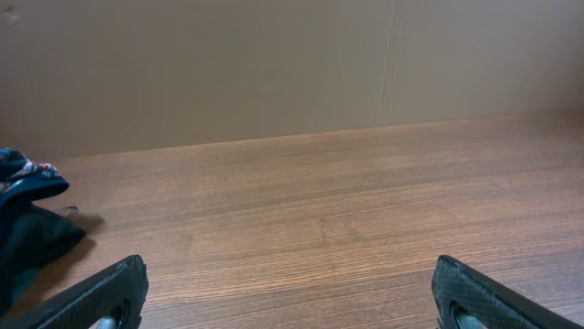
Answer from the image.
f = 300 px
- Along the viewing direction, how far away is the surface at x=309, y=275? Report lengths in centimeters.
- Estimated at 31.0 centimeters.
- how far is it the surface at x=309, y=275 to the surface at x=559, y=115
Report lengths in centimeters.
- Around 71.0 centimeters.
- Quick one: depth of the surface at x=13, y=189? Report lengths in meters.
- Around 0.319 meters.
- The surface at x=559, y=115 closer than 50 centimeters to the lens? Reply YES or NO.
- NO
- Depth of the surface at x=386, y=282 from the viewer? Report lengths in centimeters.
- I'd say 29.7 centimeters.
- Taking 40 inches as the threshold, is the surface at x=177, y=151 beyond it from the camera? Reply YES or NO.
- NO
